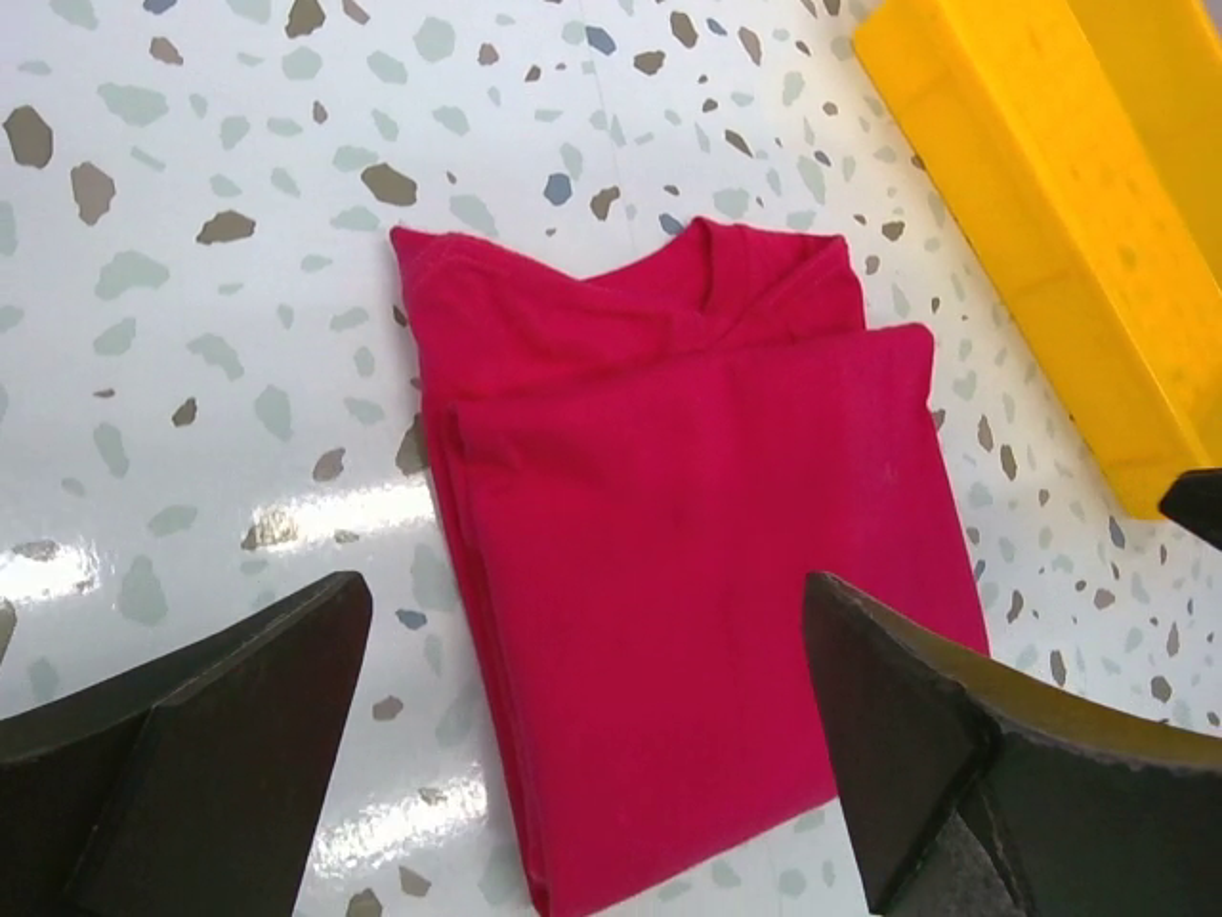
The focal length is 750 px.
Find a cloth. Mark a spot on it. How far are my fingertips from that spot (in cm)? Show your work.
Where the fingertips would meet: pixel (582, 587), depth ≈ 14.8 cm
Cloth: pixel (673, 434), depth ≈ 30.5 cm
Forward = object depth - fingertip depth = 30.5 - 14.8 = 15.7 cm
Right of the fingertips ≈ 2.8 cm
Down from the fingertips ≈ -3.7 cm
Total distance = √(forward² + right² + down²) = √(15.7² + 2.8² + (-3.7)²) = 16.4 cm
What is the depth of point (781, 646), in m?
0.316
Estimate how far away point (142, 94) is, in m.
0.252
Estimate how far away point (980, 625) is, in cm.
35.0
